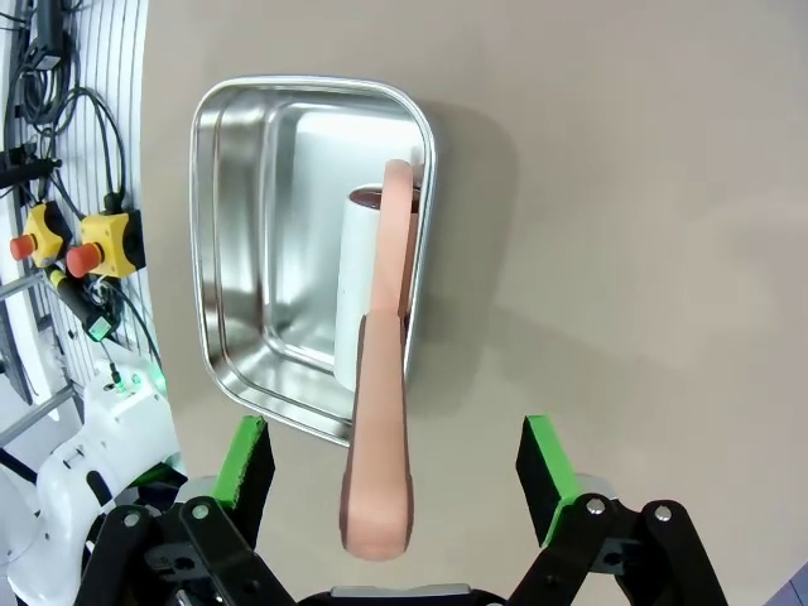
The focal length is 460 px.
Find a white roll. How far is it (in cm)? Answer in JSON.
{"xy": [360, 220], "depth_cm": 20.2}
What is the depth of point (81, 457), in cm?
50.1
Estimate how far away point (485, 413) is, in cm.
27.6
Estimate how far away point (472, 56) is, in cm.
19.9
